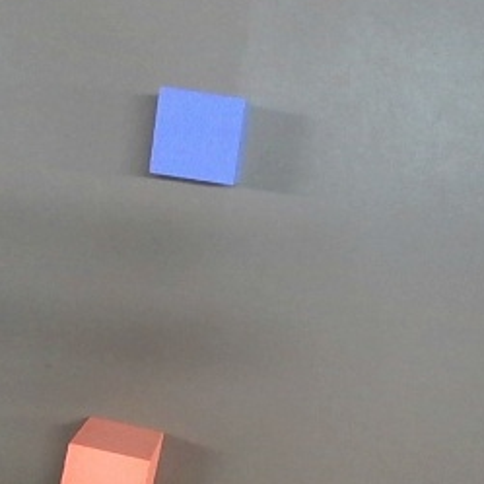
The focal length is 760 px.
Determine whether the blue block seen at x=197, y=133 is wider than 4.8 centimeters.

yes

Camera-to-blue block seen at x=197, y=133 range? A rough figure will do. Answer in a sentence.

It's 52 centimeters away.

